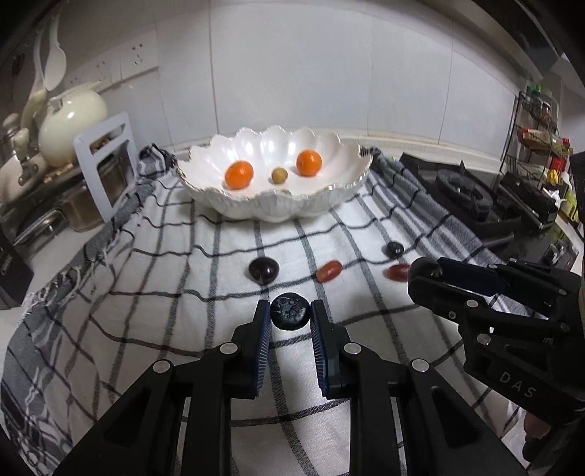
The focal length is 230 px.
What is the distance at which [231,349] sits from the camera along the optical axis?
7.5 centimetres

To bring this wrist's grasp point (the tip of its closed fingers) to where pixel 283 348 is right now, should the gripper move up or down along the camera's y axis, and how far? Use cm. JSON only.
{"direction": "down", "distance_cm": 4.6}

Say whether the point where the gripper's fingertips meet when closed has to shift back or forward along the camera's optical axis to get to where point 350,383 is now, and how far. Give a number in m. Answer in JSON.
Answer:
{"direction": "back", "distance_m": 0.068}

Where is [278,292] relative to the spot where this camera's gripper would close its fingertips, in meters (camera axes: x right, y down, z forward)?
(-0.010, 0.006, 0.081)

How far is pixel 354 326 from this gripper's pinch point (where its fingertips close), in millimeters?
84

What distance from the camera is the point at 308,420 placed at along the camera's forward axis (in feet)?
0.416

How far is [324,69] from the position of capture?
0.347 m

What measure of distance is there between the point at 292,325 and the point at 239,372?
0.053m

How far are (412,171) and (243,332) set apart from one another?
354 mm

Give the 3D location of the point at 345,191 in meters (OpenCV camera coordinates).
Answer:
(0.063, -0.065, 0.243)

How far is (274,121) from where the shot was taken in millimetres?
416

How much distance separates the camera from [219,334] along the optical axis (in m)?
0.177

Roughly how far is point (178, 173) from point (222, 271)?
15.7cm

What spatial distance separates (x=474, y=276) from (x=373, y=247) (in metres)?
0.144

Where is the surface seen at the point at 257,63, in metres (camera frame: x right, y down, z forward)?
(-0.061, -0.356, 0.320)

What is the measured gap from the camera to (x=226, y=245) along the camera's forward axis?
0.846ft

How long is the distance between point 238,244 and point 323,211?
108 mm

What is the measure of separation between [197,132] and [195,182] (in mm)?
197

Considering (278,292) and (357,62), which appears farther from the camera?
(357,62)

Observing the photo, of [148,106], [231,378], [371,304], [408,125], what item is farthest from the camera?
[408,125]

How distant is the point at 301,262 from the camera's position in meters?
0.240

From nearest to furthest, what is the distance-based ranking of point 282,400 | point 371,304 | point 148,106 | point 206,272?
point 282,400
point 371,304
point 206,272
point 148,106

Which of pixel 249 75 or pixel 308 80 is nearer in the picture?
pixel 249 75

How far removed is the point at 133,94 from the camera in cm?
29.2

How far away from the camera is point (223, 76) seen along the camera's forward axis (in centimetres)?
32.6

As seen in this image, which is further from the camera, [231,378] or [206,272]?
[206,272]

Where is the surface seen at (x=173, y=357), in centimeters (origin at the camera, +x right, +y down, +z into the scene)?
(-9.9, 9.2, 15.7)
